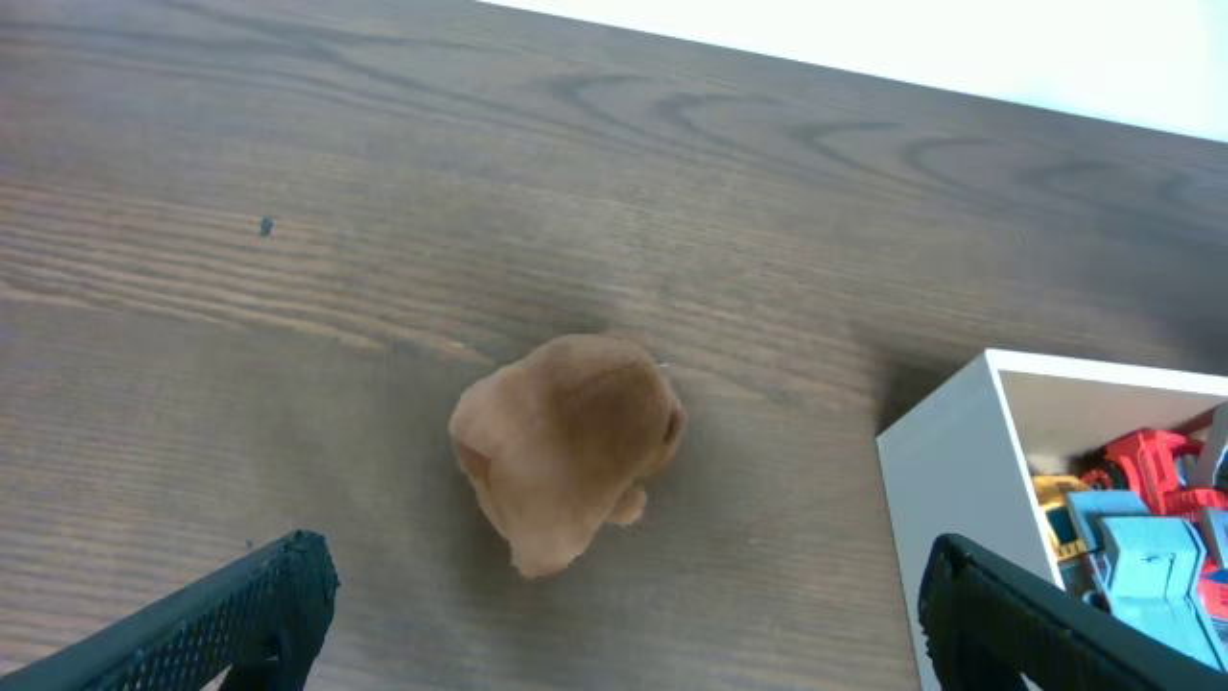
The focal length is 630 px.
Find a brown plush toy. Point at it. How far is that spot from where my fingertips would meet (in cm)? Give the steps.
Where the fingertips would meet: at (611, 567), depth ≈ 9.5 cm
Brown plush toy: at (565, 428), depth ≈ 25.4 cm
Forward = object depth - fingertip depth = 25.4 - 9.5 = 15.9 cm
Right of the fingertips ≈ -2.0 cm
Down from the fingertips ≈ 0.0 cm
Straight-line distance = √(forward² + right² + down²) = √(15.9² + (-2.0)² + 0.0²) = 16.0 cm
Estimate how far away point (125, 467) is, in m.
0.296
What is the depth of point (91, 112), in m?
0.406
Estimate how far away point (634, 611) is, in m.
0.296
